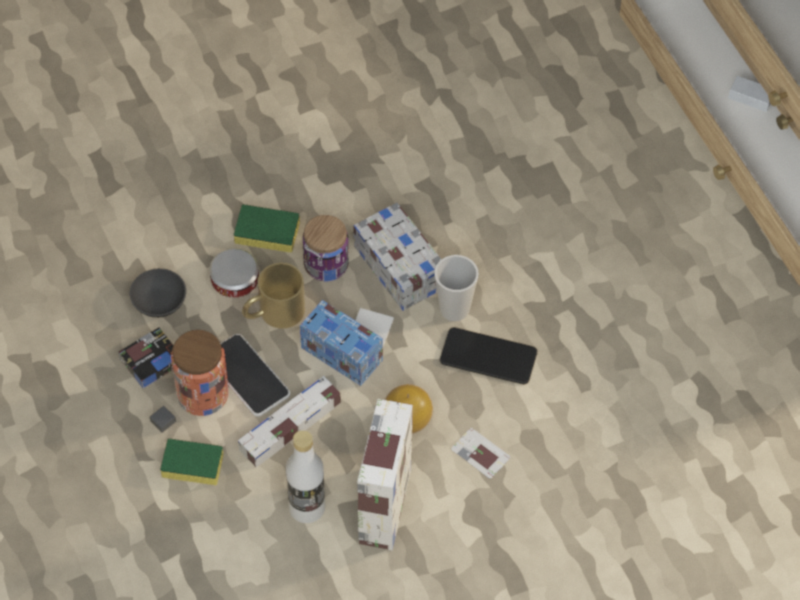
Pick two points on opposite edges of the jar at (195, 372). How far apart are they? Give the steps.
Physical size: about 8.5 cm
Endpoints: (174, 375), (225, 369)
Apparent size = sqrt((225 - 174)^2 + (375 - 369)^2) = 51 px
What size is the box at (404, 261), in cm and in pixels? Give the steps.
Physical size: about 17.3 cm
Endpoints: (370, 216), (429, 295)
Apparent size = sqrt((429 - 370)^2 + (295 - 216)^2) = 99 px
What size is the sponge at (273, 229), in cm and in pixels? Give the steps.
Physical size: about 10.8 cm
Endpoints: (236, 223), (296, 233)
Apparent size = sqrt((296 - 236)^2 + (233 - 223)^2) = 61 px
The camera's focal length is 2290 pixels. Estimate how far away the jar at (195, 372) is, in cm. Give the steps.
Distance from the camera = focal length * physical size / apparent size = 2290 * 8.5 / 51 = 381.7 cm
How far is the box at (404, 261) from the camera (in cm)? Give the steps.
Distance from the camera = focal length * physical size / apparent size = 2290 * 17.3 / 99 = 400.2 cm
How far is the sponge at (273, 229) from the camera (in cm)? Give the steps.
Distance from the camera = focal length * physical size / apparent size = 2290 * 10.8 / 61 = 405.4 cm
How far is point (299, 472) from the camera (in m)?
3.602
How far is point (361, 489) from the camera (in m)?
3.547
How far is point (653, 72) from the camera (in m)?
4.232
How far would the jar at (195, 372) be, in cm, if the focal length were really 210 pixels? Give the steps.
Distance from the camera = focal length * physical size / apparent size = 210 * 8.5 / 51 = 35.0 cm
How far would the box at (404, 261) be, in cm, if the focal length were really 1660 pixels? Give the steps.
Distance from the camera = focal length * physical size / apparent size = 1660 * 17.3 / 99 = 290.1 cm
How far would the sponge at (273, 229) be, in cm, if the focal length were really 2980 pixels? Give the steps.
Distance from the camera = focal length * physical size / apparent size = 2980 * 10.8 / 61 = 527.6 cm
